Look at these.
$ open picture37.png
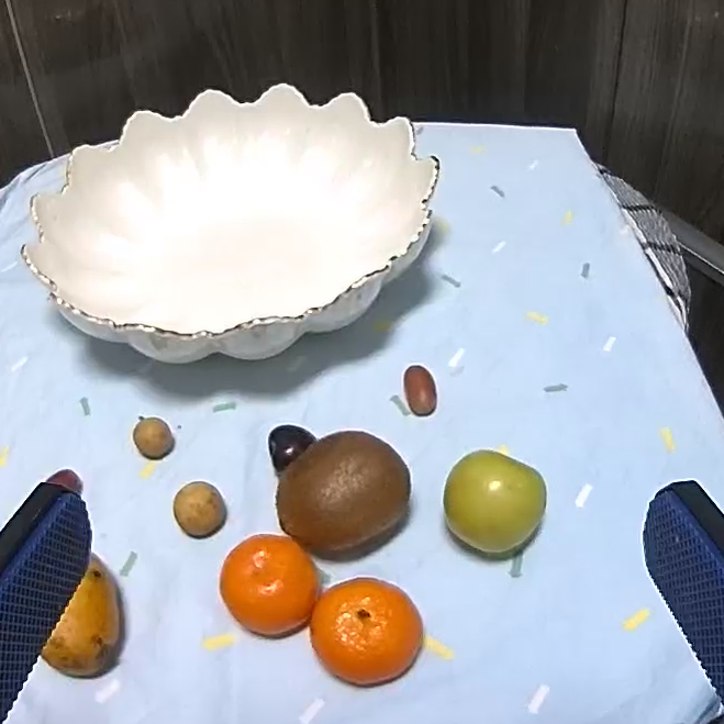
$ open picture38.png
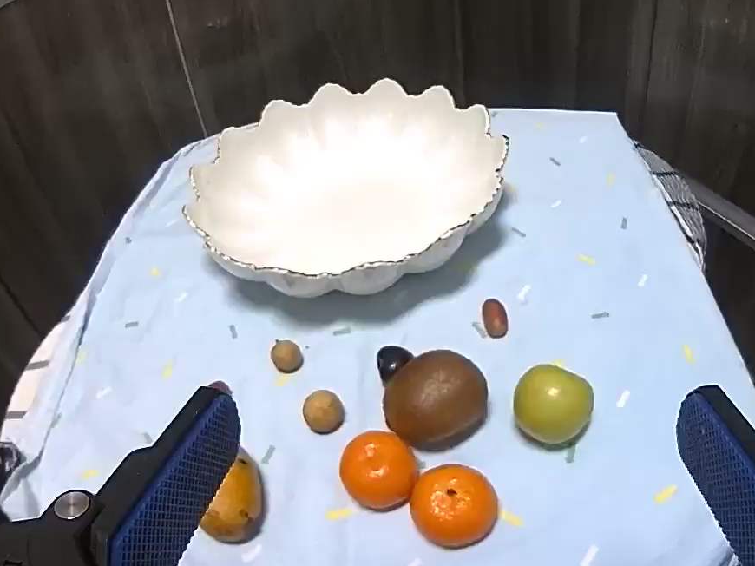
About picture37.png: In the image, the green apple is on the right.
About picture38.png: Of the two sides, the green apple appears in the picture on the right.
